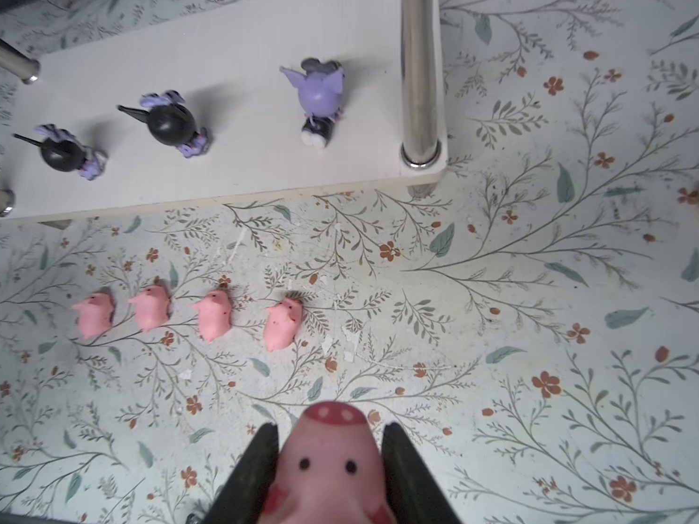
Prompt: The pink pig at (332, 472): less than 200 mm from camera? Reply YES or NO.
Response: YES.

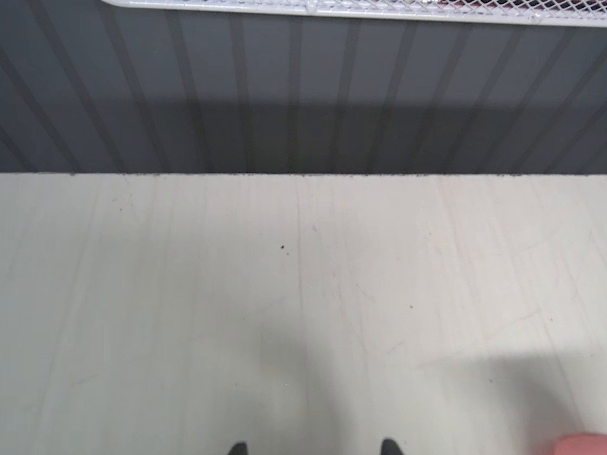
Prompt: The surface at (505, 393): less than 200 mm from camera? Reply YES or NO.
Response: YES.

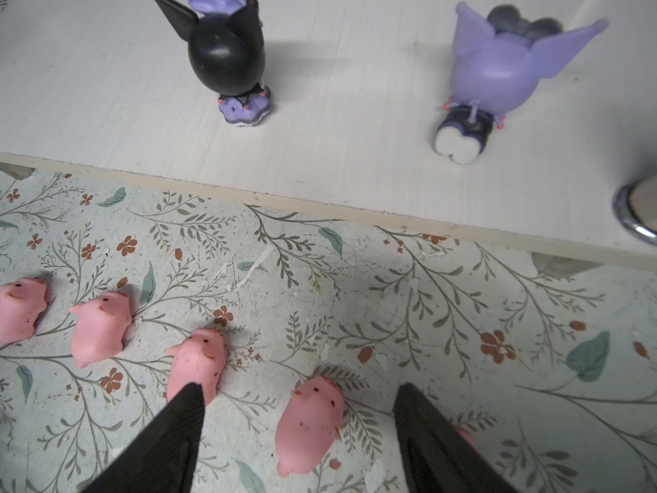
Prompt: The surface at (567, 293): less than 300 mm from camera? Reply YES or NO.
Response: YES.

